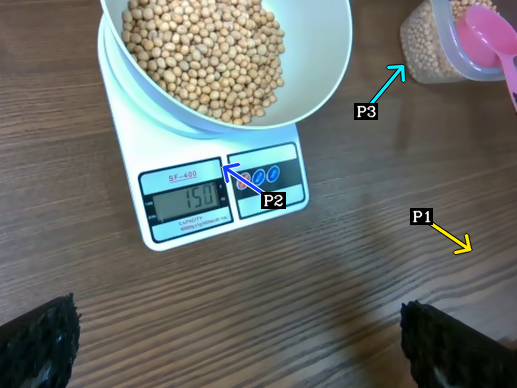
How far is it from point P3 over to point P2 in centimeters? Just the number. 26
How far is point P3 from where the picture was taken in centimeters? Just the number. 41
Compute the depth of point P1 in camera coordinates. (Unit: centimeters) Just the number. 43
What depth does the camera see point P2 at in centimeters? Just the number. 29
